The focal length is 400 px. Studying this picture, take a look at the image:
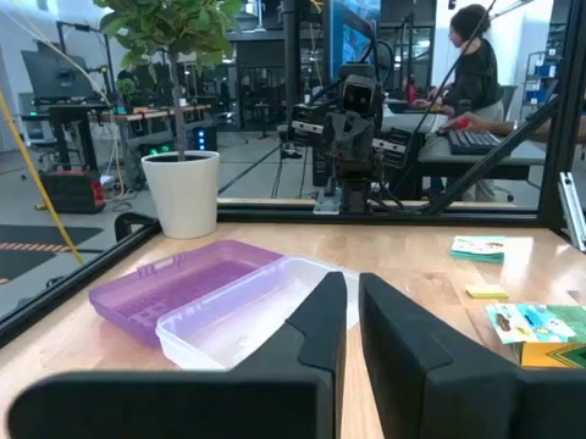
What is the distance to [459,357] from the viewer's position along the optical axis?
0.196 feet

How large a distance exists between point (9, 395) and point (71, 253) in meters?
2.913

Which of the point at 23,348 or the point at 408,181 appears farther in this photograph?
the point at 408,181

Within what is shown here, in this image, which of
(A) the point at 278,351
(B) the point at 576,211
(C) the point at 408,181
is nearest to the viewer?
(A) the point at 278,351

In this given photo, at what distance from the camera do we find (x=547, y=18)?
15.697 feet

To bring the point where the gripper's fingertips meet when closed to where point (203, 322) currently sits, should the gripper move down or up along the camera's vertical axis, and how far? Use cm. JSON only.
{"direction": "down", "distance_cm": 8.8}

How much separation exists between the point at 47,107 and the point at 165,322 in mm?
4551

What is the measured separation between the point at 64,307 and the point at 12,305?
7.195ft

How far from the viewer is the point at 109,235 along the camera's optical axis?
3241 mm

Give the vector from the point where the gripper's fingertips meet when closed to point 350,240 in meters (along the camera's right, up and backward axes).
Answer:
(0.084, -0.017, -0.569)

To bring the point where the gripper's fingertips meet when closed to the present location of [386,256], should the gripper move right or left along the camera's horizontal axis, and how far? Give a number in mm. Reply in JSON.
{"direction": "right", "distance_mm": 129}

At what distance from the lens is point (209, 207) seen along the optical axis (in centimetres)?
71.7

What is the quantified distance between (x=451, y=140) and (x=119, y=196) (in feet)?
12.775

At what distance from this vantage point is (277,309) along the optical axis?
18.38 inches

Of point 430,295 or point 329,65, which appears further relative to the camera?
point 329,65

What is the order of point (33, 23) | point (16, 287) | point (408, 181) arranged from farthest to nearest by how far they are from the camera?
1. point (33, 23)
2. point (16, 287)
3. point (408, 181)

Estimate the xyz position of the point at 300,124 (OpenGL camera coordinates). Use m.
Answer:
(0.013, 0.143, -0.599)

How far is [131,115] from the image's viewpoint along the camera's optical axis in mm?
4808

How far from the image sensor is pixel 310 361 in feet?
0.199

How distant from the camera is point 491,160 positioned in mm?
689

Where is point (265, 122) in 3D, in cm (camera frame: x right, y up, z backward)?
(-35.5, 128.5, -527.9)

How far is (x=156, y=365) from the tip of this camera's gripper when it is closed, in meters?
0.330

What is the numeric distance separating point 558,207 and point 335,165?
413mm

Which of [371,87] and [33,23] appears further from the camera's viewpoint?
[33,23]

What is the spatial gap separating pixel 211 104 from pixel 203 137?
1.507 feet

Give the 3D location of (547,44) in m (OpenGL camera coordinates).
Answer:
(3.293, 2.268, -4.890)

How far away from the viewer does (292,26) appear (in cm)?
118.5
